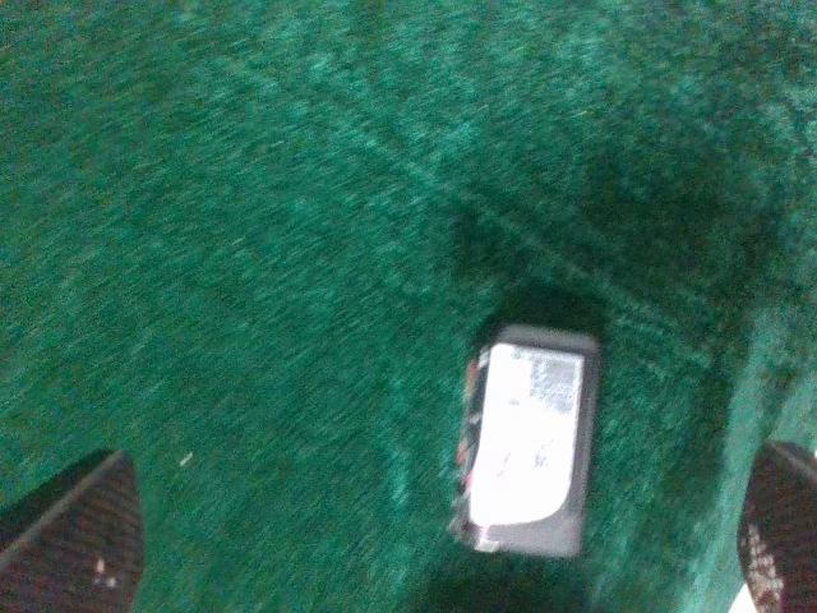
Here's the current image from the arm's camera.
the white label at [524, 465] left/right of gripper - Right
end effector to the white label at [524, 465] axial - 12.5 centimeters
